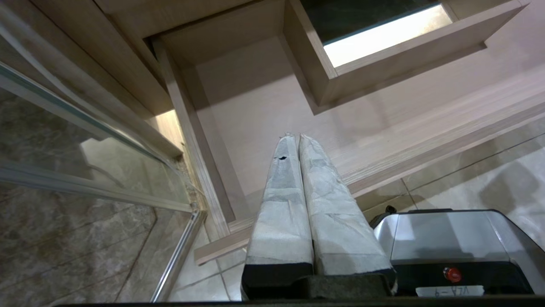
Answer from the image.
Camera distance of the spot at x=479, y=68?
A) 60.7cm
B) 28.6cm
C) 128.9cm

A) 60.7cm

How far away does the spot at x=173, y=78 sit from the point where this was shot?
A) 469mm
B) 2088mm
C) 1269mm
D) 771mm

A) 469mm

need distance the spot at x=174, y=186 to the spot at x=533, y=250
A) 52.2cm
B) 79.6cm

B) 79.6cm

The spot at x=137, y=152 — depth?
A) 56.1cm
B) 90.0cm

A) 56.1cm

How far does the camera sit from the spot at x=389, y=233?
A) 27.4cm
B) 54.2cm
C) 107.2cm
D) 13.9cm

B) 54.2cm

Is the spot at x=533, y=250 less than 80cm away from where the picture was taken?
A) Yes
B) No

A) Yes

